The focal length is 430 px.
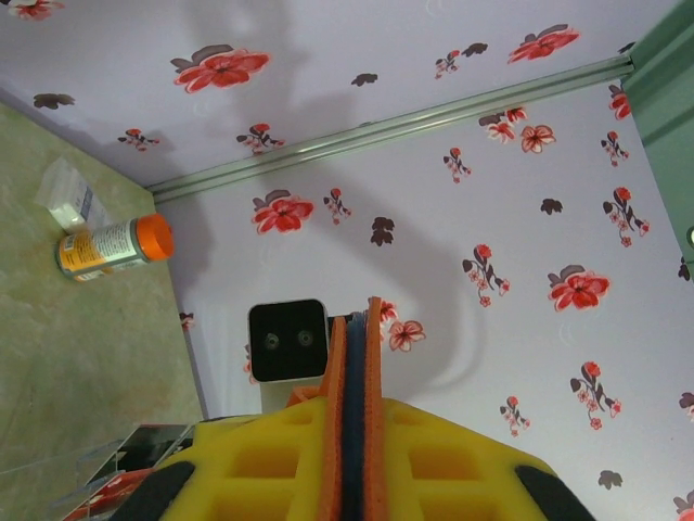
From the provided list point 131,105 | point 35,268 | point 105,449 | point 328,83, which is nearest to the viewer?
point 105,449

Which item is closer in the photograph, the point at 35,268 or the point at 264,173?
the point at 35,268

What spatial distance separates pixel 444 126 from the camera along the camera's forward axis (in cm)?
84.2

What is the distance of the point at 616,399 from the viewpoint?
0.778 metres

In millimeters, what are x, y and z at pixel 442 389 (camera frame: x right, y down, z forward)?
(176, 236, 778)

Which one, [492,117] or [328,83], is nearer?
[328,83]

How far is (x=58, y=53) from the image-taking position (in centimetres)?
43.1

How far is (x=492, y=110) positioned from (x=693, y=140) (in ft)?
1.165

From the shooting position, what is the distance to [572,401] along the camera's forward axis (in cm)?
77.7

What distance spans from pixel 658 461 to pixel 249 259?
2.735 ft

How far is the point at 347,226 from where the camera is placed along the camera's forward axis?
2.678ft

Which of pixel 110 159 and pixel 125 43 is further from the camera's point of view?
pixel 110 159

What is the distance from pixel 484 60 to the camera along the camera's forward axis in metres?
0.706

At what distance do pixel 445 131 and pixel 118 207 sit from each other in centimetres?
60.1

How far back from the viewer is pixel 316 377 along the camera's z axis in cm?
22.4

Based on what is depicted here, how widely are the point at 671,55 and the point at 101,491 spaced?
1042 millimetres

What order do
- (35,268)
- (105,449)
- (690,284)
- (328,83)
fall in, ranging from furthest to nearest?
1. (690,284)
2. (328,83)
3. (35,268)
4. (105,449)

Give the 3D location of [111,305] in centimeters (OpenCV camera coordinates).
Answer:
(-30.1, 5.8, 54.0)

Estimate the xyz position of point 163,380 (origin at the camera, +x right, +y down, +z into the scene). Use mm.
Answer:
(-270, 176, 621)

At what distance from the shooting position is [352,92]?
0.683 m

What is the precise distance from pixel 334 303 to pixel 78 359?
0.437m

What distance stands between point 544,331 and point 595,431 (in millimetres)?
199

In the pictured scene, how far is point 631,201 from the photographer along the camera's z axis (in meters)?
0.829
